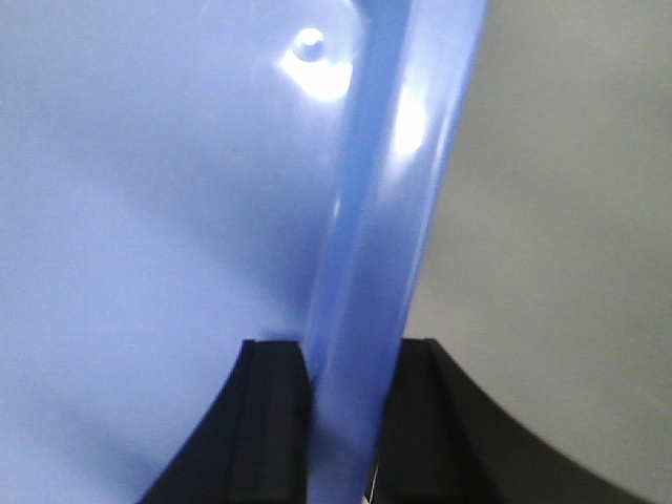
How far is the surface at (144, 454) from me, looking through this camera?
Depth: 16.7 cm.

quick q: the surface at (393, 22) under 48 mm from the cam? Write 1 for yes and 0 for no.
0

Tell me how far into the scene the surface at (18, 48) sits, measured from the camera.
Looks like 14.0 cm.

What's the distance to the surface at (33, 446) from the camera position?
The surface at (33, 446) sits about 16.8 cm away.

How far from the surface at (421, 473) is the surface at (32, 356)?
13.5 cm or so.

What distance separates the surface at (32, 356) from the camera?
16.0 cm from the camera.

